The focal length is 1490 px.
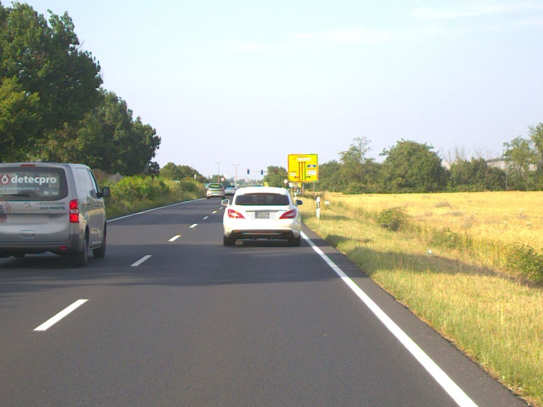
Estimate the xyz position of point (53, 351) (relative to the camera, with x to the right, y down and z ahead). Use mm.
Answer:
(-1947, 1314, 13275)

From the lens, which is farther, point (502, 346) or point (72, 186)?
point (72, 186)

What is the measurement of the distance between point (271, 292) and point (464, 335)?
5.59 metres

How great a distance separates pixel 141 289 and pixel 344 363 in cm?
847

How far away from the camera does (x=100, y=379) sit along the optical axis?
1146cm

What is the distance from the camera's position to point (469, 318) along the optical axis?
15309mm

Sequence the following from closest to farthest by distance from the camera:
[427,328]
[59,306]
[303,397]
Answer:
[303,397], [427,328], [59,306]

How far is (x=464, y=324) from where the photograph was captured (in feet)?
48.8

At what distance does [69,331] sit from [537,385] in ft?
18.4

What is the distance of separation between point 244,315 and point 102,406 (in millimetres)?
6516

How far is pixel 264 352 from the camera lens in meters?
13.3

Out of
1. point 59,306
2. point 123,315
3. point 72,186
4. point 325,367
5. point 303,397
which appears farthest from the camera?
point 72,186

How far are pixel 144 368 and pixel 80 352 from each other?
1152 millimetres

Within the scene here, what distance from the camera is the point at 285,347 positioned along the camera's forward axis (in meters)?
13.6

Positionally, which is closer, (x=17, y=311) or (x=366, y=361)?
(x=366, y=361)

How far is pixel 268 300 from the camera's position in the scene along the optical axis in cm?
1867

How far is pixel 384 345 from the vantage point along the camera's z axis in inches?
545

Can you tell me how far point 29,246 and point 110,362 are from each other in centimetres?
1276

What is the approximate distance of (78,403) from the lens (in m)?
10.3

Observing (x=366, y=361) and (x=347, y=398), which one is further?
(x=366, y=361)

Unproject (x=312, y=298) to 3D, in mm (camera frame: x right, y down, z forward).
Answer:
(536, 1222, 19310)

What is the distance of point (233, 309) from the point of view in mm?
17656

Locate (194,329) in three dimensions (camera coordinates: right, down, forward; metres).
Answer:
(-0.79, 1.30, 15.34)
